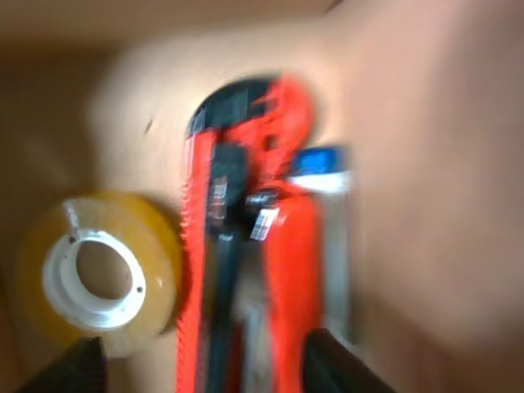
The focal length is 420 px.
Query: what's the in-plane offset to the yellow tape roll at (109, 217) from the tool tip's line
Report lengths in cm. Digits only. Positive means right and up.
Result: [-3.3, 0.9]
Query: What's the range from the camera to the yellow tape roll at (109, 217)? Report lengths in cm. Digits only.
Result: 14.7
